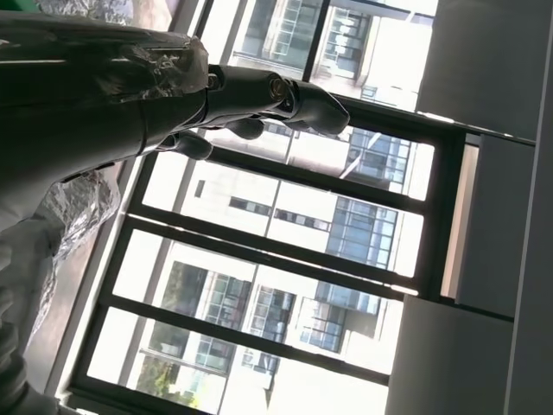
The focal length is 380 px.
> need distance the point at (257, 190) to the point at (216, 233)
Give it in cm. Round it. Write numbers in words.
forty-six centimetres
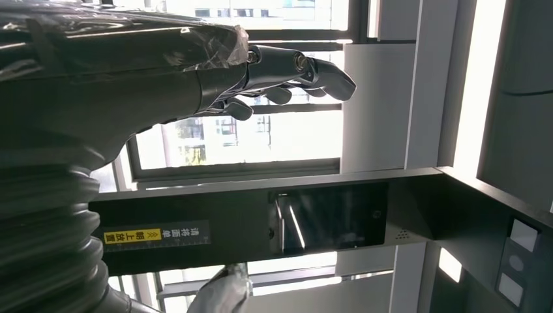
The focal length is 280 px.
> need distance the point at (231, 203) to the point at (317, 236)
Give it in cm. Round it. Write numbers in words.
eighteen centimetres
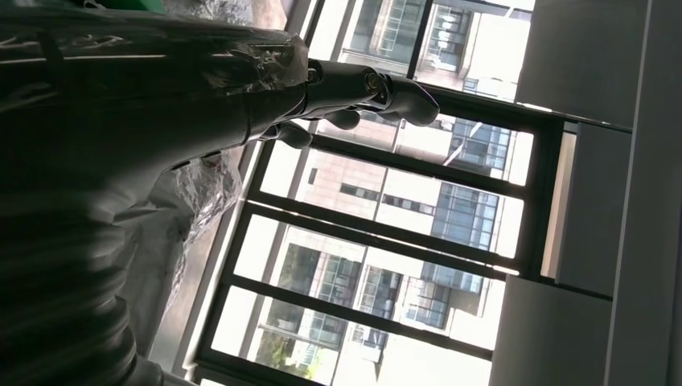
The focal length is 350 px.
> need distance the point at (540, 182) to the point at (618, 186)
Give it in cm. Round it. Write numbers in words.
fifty centimetres
